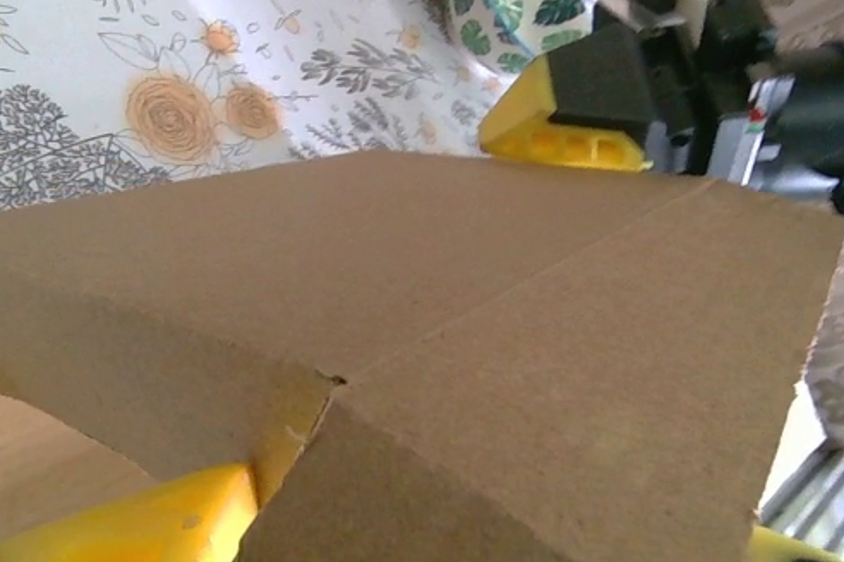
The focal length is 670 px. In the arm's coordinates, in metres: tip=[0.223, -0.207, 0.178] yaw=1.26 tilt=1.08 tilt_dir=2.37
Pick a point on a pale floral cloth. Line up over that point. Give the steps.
Pale floral cloth: pixel (59, 16)
Spot straight below the gripper: (384, 492)
Gap right in the image ≈ -0.036 m
Gap up in the image ≈ 0.191 m
Image right, in the arm's axes = (cos(yaw), sin(yaw)) = (cos(1.26), sin(1.26)) = (0.306, 0.952)
Image up, in the arm's axes = (-sin(yaw), cos(yaw)) = (-0.952, 0.306)
Move = gap right × image right + gap up × image up = -0.036 × (0.306, 0.952) + 0.191 × (-0.952, 0.306) = (-0.193, 0.024) m
Goal = tip + move = (0.223, -0.207) + (-0.193, 0.024) = (0.030, -0.183) m
Distance to move = √((-0.193)² + 0.024²) = 0.194 m
Lined up before moving (within 0.02 m)? 0.194 ≥ 0.02, so no
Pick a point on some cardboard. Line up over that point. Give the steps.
Cardboard: pixel (524, 367)
Spot straight below the gripper: (384, 492)
Gap right in the image ≈ 0.005 m
Gap up in the image ≈ 0.013 m
Image right, in the arm's axes = (cos(yaw), sin(yaw)) = (cos(1.26), sin(1.26)) = (0.306, 0.952)
Image up, in the arm's axes = (-sin(yaw), cos(yaw)) = (-0.952, 0.306)
Move = gap right × image right + gap up × image up = 0.005 × (0.306, 0.952) + 0.013 × (-0.952, 0.306) = (-0.011, 0.009) m
Goal = tip + move = (0.223, -0.207) + (-0.011, 0.009) = (0.212, -0.198) m
Distance to move = √((-0.011)² + 0.009²) = 0.014 m
Lined up before moving (within 0.02 m)? 0.014 < 0.02, so yes
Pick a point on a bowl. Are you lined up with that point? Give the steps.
Bowl: pixel (493, 5)
Spot straight below the gripper: (384, 492)
Gap right in the image ≈ 0.168 m
Gap up in the image ≈ 0.281 m
Image right, in the arm's axes = (cos(yaw), sin(yaw)) = (cos(1.26), sin(1.26)) = (0.306, 0.952)
Image up, in the arm's axes = (-sin(yaw), cos(yaw)) = (-0.952, 0.306)
Move = gap right × image right + gap up × image up = 0.168 × (0.306, 0.952) + 0.281 × (-0.952, 0.306) = (-0.216, 0.246) m
Goal = tip + move = (0.223, -0.207) + (-0.216, 0.246) = (0.007, 0.039) m
Distance to move = √((-0.216)² + 0.246²) = 0.327 m
Lined up (within 0.02 m)? 0.327 ≥ 0.02, so no
